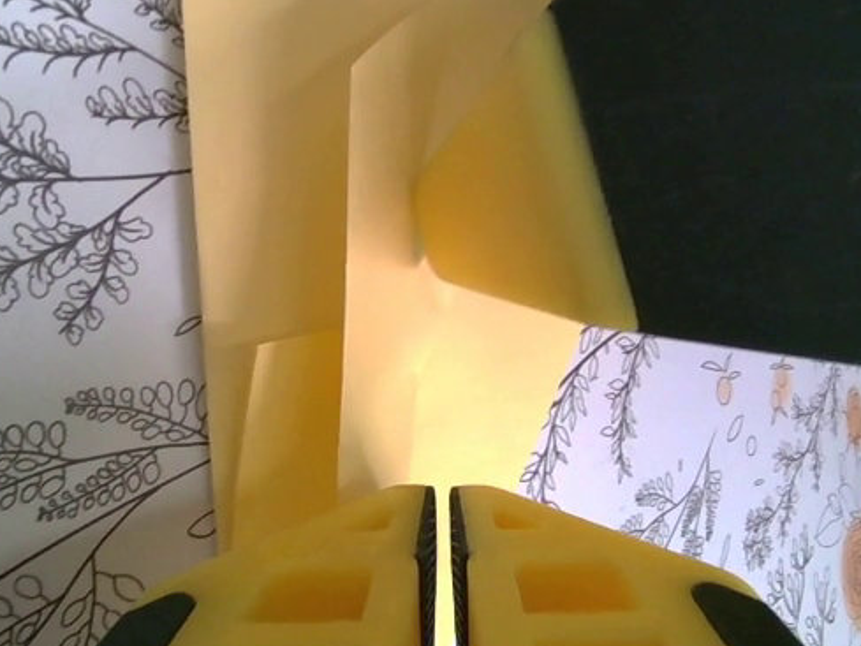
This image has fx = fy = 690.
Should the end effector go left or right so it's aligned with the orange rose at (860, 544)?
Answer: right
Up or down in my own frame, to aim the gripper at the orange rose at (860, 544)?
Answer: down
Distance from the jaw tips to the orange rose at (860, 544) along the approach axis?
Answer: 11 centimetres
